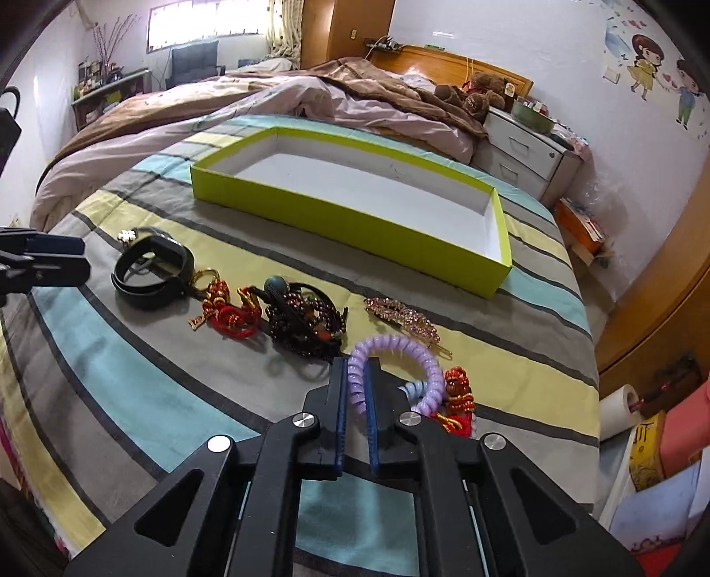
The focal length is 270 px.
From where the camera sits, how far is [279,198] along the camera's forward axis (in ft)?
0.61

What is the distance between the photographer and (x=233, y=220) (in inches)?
8.07

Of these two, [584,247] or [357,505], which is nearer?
[357,505]

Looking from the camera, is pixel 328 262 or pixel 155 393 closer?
pixel 155 393

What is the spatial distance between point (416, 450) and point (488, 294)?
151 millimetres

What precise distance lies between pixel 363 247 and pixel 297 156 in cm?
18.7

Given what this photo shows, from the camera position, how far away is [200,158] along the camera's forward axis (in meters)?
0.28

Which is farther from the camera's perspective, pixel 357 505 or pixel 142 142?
pixel 142 142

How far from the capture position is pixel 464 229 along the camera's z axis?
0.24 m

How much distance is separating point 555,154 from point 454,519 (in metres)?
1.20

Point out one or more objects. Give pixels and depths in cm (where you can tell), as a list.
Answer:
- striped bed cover (133, 400): 10.5 cm
- purple coil hair tie (395, 355)
- lime-green box (355, 227): 18.4 cm

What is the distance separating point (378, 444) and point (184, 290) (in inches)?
5.89

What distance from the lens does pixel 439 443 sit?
6.5cm

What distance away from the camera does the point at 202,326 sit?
14.3 cm

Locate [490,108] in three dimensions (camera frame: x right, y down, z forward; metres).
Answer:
(0.608, -0.835, 0.878)

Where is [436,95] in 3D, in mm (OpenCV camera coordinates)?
(420, -1019, 1051)

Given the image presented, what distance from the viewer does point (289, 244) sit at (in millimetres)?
196

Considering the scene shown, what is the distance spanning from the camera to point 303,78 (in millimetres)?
617
